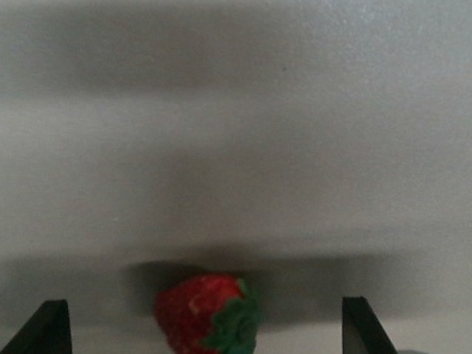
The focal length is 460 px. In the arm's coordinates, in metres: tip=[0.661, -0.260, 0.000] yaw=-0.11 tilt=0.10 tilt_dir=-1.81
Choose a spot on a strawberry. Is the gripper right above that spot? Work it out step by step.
Strawberry: at (208, 315)
Going straight down, the gripper lands at: (206, 305)
Gap right in the picture ≈ 0.001 m
Gap up in the picture ≈ 0.006 m (measured in the arm's xy plane; from this camera angle, the point appears below the landing spot)
Picture right, in the arm's axes = (cos(yaw), sin(yaw)) = (cos(-0.11), sin(-0.11)) = (0.994, -0.110)
Picture up, in the arm's axes = (-sin(yaw), cos(yaw)) = (0.110, 0.994)
Move = gap right × picture right + gap up × picture up = 0.001 × (0.994, -0.110) + 0.006 × (0.110, 0.994) = (0.002, 0.006) m
Target = tip + move = (0.661, -0.260) + (0.002, 0.006) = (0.663, -0.254) m
Length of the move = √(0.002² + 0.006²) = 0.006 m
Lined up (within 0.02 m)? 0.006 < 0.02, so yes
